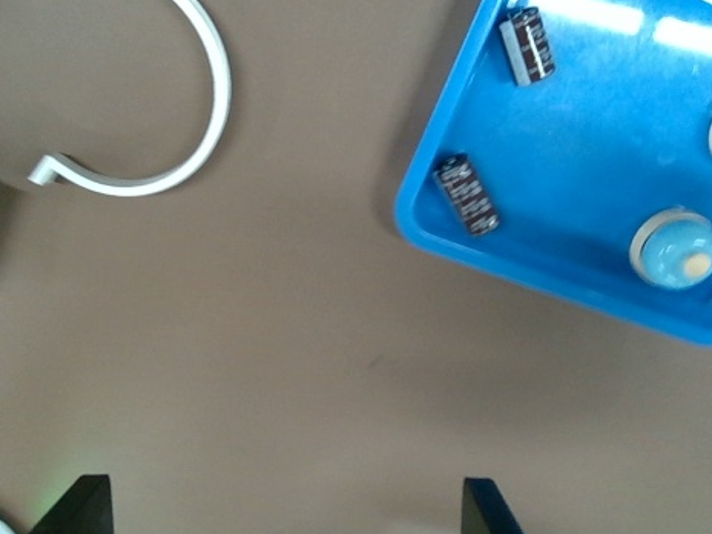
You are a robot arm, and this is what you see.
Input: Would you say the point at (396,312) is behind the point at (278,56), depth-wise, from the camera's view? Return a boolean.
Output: True
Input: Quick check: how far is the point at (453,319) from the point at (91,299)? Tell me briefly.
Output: Best guess: 31.8 centimeters.
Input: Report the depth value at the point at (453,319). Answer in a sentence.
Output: The depth is 53.3 centimeters.
